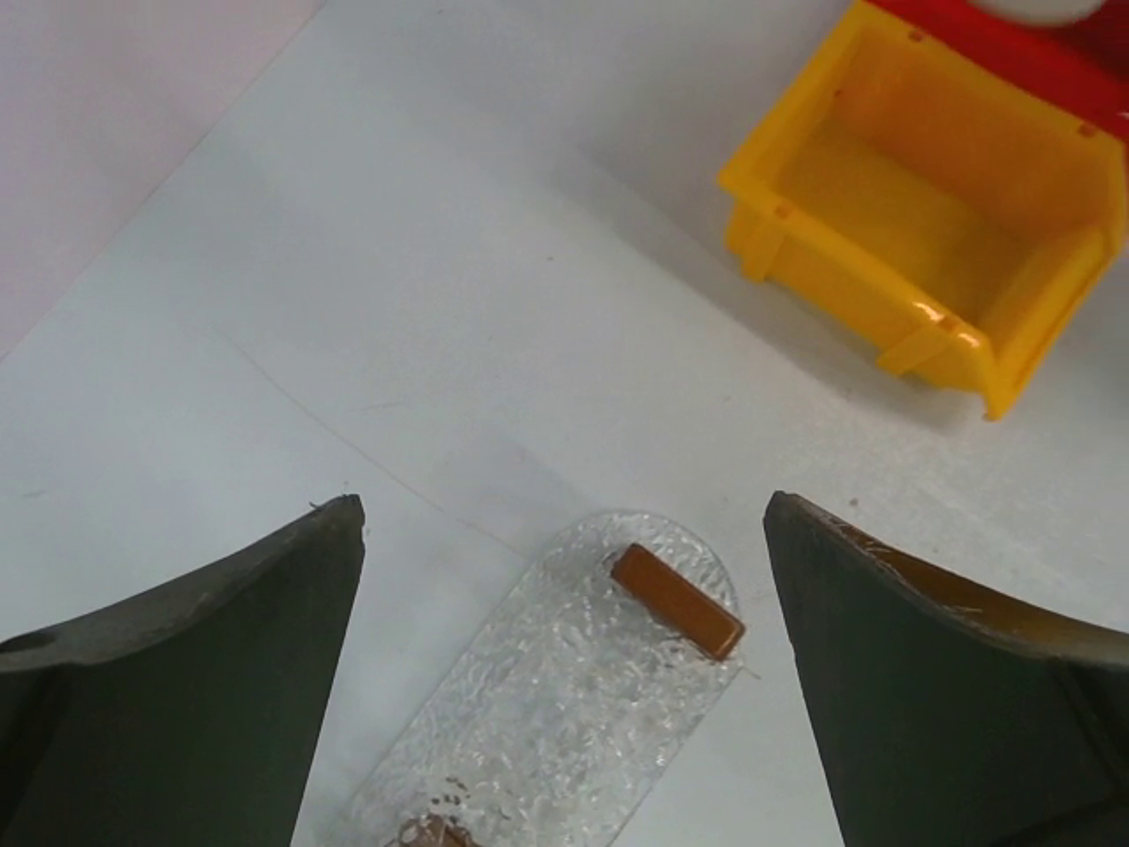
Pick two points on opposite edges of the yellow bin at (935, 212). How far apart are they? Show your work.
Actual span ~ 18.0 cm
Opposite edges: (778, 102), (1078, 307)
Apparent span = sqrt((1078 - 778)**2 + (307 - 102)**2) = 363 px
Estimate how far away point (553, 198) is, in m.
0.412
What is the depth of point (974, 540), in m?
0.358
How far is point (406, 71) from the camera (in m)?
0.436
